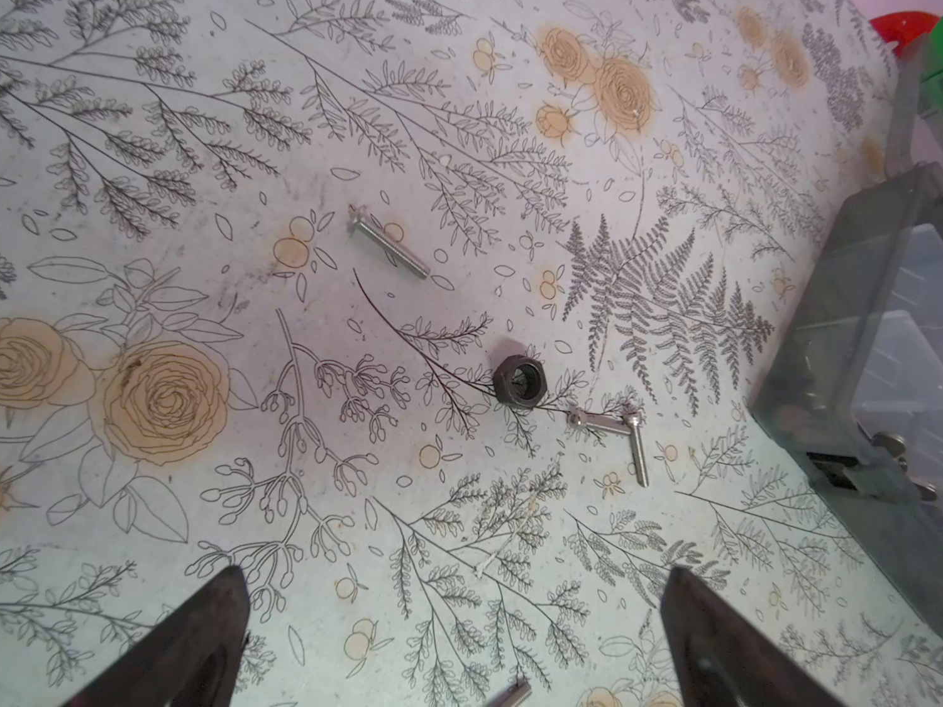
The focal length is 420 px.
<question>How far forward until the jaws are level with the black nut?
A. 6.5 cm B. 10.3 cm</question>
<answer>B.</answer>
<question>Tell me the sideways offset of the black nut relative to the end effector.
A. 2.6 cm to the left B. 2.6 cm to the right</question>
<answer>B.</answer>
